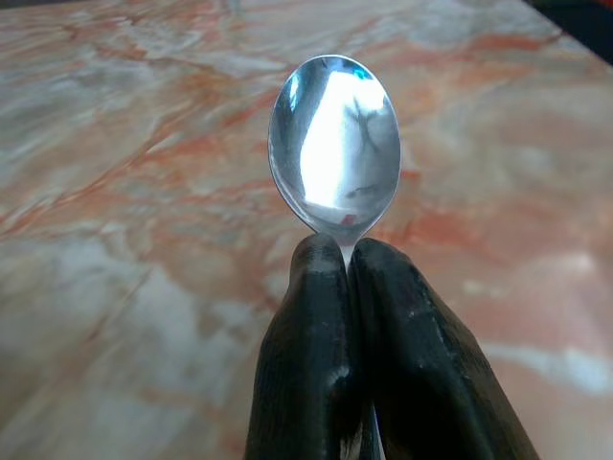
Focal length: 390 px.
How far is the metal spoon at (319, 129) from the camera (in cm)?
12.0
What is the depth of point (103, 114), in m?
0.316
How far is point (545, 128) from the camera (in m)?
0.234
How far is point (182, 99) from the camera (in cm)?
32.2
